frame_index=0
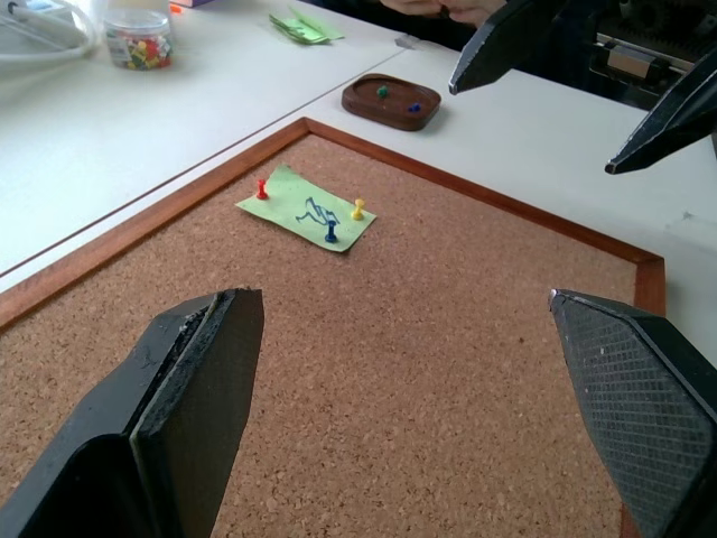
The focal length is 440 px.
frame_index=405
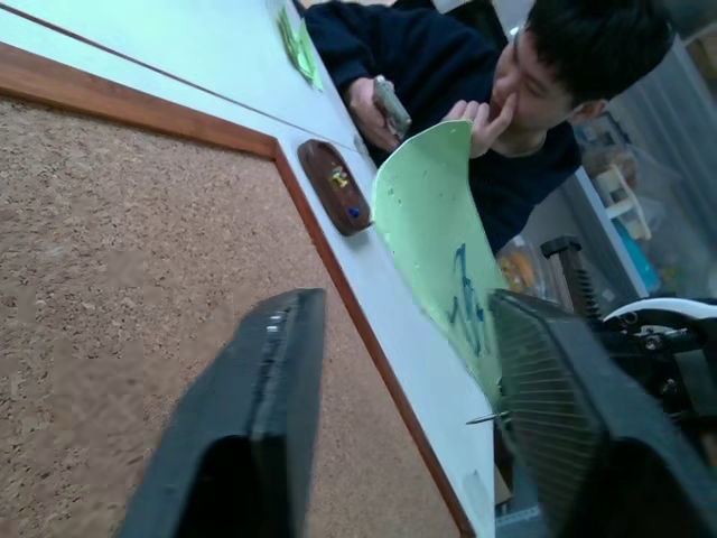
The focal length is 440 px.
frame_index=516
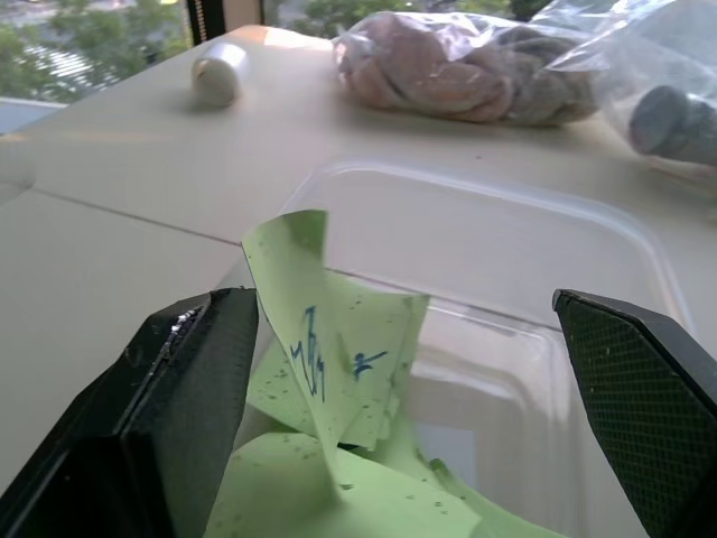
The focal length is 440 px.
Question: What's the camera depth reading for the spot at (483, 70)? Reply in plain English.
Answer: In this image, the depth of the spot at (483, 70) is roughly 13.5 inches.

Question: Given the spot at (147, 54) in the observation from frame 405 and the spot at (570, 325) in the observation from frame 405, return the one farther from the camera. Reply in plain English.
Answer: Measured from the camera, the farther of the spot at (147, 54) in the observation from frame 405 and the spot at (570, 325) in the observation from frame 405 is the spot at (147, 54) in the observation from frame 405.

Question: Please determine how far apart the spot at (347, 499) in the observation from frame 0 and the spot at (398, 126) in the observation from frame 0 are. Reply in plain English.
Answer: The spot at (398, 126) in the observation from frame 0 lies at a distance from the spot at (347, 499) in the observation from frame 0 of about 12.9 inches.

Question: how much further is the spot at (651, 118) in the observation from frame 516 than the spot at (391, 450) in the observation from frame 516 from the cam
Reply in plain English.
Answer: The spot at (651, 118) in the observation from frame 516 sits deeper in the scene than the spot at (391, 450) in the observation from frame 516, by 6.3 inches.

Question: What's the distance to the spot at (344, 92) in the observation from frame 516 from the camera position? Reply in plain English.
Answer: Looking through the camera, the spot at (344, 92) in the observation from frame 516 is about 16.6 inches away.

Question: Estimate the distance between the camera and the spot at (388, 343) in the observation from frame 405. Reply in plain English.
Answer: The spot at (388, 343) in the observation from frame 405 is at a depth of 13.2 inches.

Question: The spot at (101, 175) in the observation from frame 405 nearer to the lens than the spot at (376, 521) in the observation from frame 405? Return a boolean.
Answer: true

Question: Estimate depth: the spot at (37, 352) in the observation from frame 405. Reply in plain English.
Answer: The scene depth at the spot at (37, 352) in the observation from frame 405 is 4.1 inches.

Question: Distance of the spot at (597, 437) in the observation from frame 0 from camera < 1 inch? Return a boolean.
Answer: false

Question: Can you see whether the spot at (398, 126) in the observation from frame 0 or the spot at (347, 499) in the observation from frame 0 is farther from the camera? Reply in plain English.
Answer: Between the spot at (398, 126) in the observation from frame 0 and the spot at (347, 499) in the observation from frame 0, the object deeper in the scene is the spot at (398, 126) in the observation from frame 0.

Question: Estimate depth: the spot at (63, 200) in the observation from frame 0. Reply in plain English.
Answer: The spot at (63, 200) in the observation from frame 0 is at a depth of 9.9 inches.

